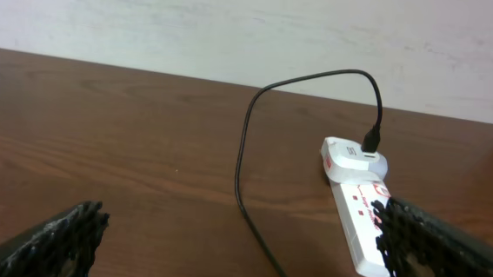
### How big is the gap between the gripper tips and the socket near (x=359, y=221)?
approximately 9.5 inches

